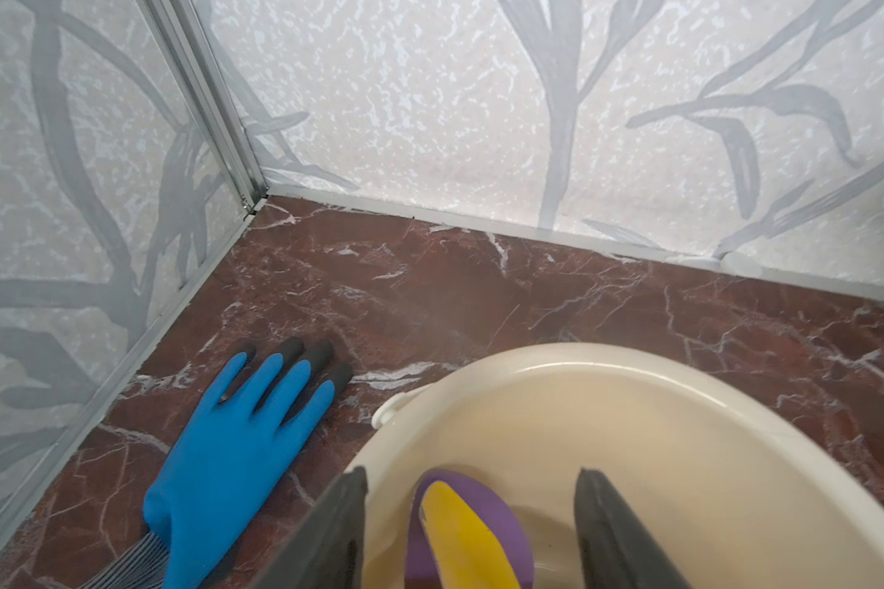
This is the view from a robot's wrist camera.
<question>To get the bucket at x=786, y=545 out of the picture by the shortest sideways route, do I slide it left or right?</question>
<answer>Right</answer>
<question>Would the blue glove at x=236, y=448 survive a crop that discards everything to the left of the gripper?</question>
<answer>No</answer>
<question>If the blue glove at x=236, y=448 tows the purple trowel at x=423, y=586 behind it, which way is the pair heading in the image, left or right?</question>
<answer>Left</answer>
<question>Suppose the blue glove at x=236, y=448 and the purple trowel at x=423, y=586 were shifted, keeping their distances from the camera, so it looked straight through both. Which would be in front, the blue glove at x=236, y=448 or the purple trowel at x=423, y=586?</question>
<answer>The purple trowel</answer>
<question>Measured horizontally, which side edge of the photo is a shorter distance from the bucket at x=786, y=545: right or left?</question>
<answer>Right</answer>
